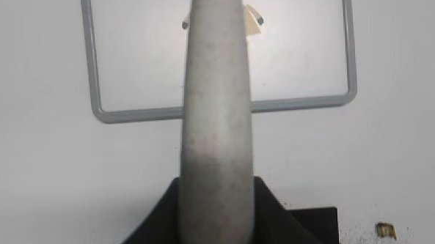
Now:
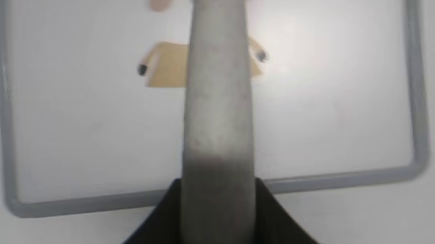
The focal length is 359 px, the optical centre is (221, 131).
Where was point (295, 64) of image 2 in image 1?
[281, 28]
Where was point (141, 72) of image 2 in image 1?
[184, 27]
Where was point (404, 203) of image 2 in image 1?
[341, 115]
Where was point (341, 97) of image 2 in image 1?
[308, 50]
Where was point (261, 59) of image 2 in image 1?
[260, 23]
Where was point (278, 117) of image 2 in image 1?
[270, 61]
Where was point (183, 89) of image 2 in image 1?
hidden
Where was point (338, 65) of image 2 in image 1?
[306, 30]
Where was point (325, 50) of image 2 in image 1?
[299, 21]
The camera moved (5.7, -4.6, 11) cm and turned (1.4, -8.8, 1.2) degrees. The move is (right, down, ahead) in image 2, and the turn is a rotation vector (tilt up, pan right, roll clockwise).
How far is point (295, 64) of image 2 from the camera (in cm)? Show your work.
In image 1: (281, 28)
Lens distortion: small
With the camera's turn undone = (281, 28) rotated by (-1.4, 8.8, -1.2) degrees = (337, 32)
Disparity in x = 337 - 295 = 42 px
Pixels from centre = 337 - 221 = 116 px
Depth = (focal length * move right - pixels from centre * move ahead) / disparity = (359 * 5.7 - 116 * 11) / 42 = (2046.3 - 1276) / 42 = 770.3 / 42 = 18.3 cm
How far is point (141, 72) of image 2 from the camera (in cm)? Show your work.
In image 1: (184, 27)
Lens distortion: small
With the camera's turn undone = (184, 27) rotated by (-1.4, 8.8, -1.2) degrees = (237, 37)
Disparity in x = 237 - 141 = 96 px
Pixels from centre = 237 - 221 = 16 px
Depth = (focal length * move right - pixels from centre * move ahead) / disparity = (359 * 5.7 - 16 * 11) / 96 = (2046.3 - 176) / 96 = 1870.3 / 96 = 19.5 cm
